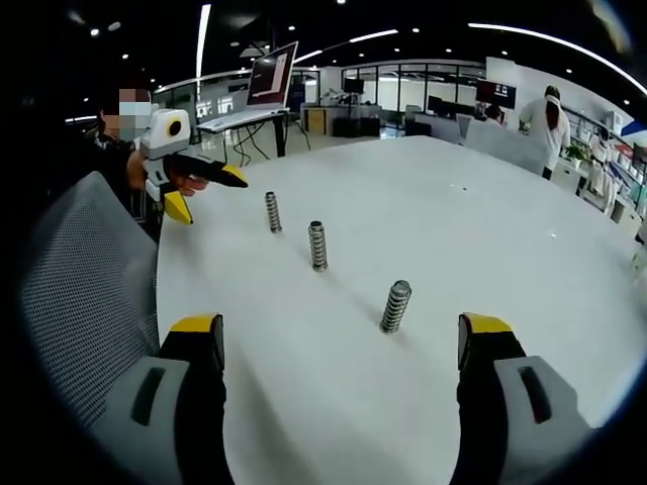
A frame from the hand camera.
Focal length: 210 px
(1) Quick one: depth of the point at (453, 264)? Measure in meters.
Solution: 0.250 meters
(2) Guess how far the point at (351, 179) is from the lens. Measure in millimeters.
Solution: 522 millimeters
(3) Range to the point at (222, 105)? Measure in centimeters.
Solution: 441.0 centimeters
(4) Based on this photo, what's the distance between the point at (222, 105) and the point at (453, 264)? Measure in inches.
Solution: 244.3 inches
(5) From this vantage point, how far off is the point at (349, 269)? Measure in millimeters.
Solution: 251 millimeters
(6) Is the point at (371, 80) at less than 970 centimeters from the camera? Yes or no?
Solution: Yes
